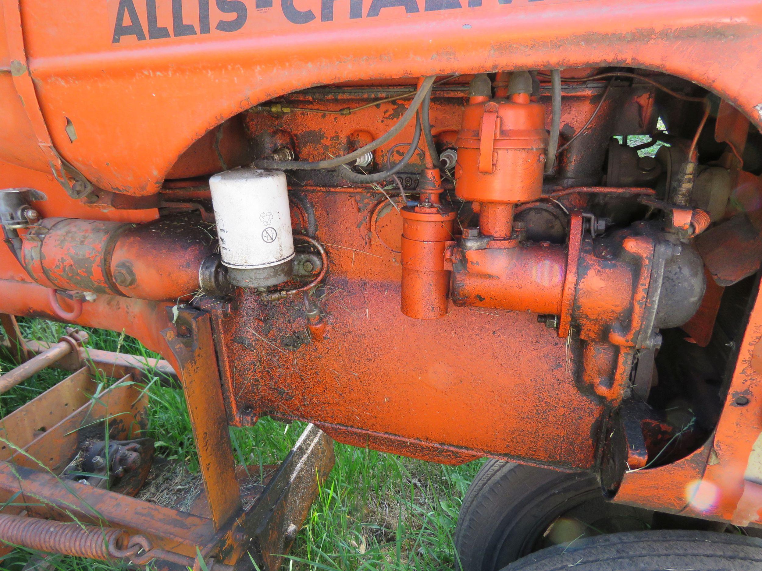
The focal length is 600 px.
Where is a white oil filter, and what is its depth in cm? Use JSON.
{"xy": [253, 226], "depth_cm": 71.2}
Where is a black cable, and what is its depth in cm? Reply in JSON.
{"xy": [360, 150], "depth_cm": 66.1}
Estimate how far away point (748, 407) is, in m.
0.607
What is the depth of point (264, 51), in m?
0.579
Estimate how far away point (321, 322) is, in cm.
83.4
